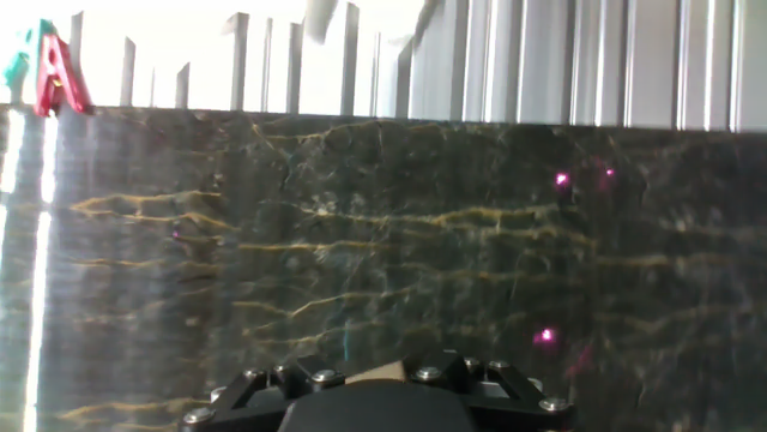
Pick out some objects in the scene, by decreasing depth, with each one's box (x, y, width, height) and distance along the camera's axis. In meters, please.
1. green plastic clothespin: [2, 19, 56, 76], 0.382 m
2. red plastic clothespin: [35, 35, 56, 81], 0.380 m

